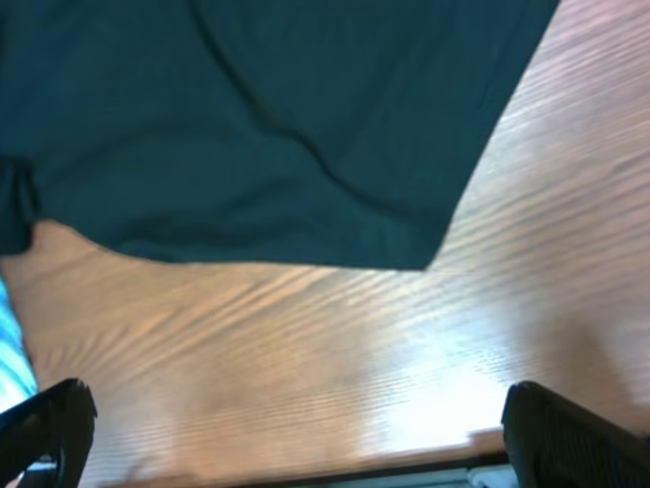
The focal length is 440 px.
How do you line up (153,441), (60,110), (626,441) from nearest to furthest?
1. (626,441)
2. (60,110)
3. (153,441)

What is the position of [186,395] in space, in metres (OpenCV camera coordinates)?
(-0.155, 0.168, 0.480)

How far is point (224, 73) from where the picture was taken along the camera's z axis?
0.401 m

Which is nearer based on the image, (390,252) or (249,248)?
(390,252)

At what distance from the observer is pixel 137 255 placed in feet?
1.529

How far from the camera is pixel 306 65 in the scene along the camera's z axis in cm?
37.8

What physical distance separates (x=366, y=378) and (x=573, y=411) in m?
0.349

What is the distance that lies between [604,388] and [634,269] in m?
0.097

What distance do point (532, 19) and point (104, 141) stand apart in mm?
410

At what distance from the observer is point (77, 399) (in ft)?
0.281

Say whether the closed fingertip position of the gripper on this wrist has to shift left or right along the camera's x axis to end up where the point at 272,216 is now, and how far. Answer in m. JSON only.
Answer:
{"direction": "left", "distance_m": 0.044}

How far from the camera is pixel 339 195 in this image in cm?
38.9

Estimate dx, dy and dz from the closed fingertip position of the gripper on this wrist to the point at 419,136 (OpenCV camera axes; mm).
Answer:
(82, -122, 267)

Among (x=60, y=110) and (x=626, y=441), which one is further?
(x=60, y=110)

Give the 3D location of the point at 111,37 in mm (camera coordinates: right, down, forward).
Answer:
(-217, -210, 430)

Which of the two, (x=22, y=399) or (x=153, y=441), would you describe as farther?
(x=22, y=399)

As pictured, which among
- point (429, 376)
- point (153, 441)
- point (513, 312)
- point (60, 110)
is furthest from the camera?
point (153, 441)

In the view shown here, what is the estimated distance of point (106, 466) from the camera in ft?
1.770

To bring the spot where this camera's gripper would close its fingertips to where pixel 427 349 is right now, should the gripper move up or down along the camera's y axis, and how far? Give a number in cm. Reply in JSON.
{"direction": "down", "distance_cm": 5.8}

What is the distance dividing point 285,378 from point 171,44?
0.346 m

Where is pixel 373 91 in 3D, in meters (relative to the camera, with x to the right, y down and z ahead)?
(0.039, -0.126, 0.367)

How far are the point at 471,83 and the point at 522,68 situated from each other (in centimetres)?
3.6

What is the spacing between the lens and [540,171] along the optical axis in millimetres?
342

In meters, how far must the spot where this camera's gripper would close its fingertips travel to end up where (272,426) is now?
0.394

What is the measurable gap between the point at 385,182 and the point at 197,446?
0.361 m

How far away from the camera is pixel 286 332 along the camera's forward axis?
1.409 ft

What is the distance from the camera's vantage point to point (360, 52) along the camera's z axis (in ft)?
1.193
